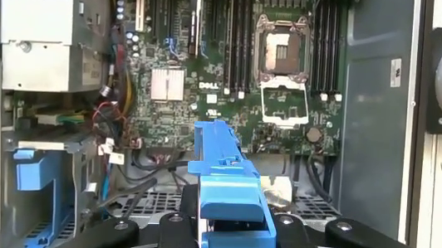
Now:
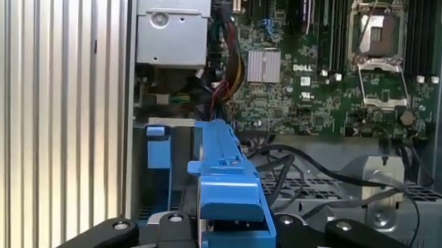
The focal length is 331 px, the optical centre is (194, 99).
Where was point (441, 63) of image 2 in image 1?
[346, 81]
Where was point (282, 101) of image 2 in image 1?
[189, 118]
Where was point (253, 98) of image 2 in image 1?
[160, 115]
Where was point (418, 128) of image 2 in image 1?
[325, 144]
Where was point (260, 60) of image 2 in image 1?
[164, 79]
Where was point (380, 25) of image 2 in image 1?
[286, 43]
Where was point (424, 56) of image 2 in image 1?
[330, 74]
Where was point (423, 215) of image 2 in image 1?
hidden
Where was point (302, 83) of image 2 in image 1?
[209, 100]
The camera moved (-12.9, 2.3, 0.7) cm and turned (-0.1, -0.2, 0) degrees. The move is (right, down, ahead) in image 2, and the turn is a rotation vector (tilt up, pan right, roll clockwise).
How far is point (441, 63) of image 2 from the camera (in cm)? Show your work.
Same point in image 1: (346, 81)
Lens distortion: too large to triangulate
Estimated depth ~ 45.9 cm
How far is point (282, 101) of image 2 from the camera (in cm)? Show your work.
Same point in image 1: (189, 118)
Lens distortion: small
With the camera's turn undone = (189, 118) rotated by (0.1, 0.2, 0) degrees = (190, 117)
Disparity in x = 190 - 282 = -92 px
Pixels from centre = 190 - 194 = -4 px
Depth = (focal length * move right - pixels from centre * move ahead) / disparity = (331 * (-12.9) - (-4) * 0.7) / (-92) = (-4269.9 - (-2.8)) / (-92) = -4267.1 / (-92) = 46.4 cm
